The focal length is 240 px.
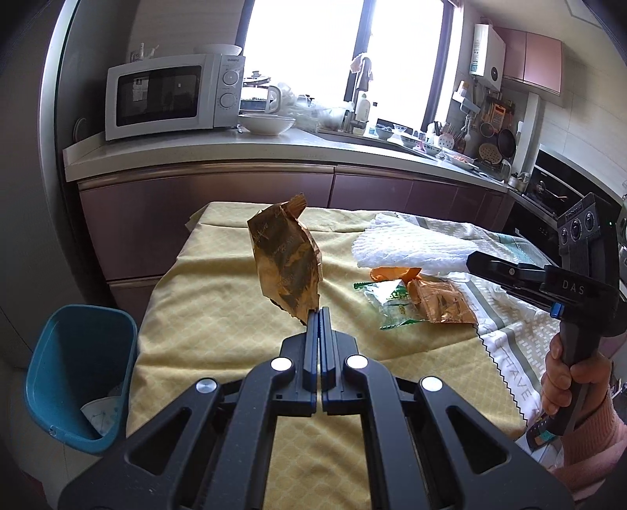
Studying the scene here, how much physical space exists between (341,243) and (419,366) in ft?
0.676

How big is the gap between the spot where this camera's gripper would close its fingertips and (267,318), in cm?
10.7

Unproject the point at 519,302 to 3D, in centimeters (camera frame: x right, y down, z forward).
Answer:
(35.4, 8.4, 30.4)

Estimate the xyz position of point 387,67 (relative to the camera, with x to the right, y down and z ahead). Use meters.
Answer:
(0.445, -1.163, 1.125)

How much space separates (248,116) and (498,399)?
833 mm

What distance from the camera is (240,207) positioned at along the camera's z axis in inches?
15.64

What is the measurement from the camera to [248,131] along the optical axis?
668 mm

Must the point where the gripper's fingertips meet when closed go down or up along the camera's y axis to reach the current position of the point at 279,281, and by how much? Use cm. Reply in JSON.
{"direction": "up", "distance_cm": 2.1}

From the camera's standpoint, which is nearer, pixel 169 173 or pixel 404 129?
pixel 169 173

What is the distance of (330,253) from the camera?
0.327 metres

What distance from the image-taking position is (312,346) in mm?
87

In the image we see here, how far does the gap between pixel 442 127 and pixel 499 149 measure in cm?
66.2

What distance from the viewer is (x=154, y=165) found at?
43.5 cm

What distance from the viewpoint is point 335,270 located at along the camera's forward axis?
295mm

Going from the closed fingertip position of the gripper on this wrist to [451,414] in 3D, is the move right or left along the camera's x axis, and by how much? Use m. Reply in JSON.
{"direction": "right", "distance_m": 0.040}

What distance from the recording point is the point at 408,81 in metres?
1.232

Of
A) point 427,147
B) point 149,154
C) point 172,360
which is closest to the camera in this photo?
point 172,360

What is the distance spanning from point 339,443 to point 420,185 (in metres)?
0.875

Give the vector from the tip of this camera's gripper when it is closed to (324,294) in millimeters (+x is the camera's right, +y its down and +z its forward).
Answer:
(10, 10, 133)

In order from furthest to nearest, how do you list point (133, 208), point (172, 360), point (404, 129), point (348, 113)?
point (404, 129) > point (348, 113) > point (133, 208) > point (172, 360)

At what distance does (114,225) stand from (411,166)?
36.27 inches

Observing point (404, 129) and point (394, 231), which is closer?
point (394, 231)

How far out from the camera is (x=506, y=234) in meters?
1.249

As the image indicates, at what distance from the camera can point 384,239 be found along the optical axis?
187 millimetres

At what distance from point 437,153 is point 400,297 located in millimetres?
1326

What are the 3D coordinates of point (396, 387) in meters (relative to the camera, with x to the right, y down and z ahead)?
(0.025, 0.042, 0.064)

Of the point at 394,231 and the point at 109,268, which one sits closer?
the point at 394,231
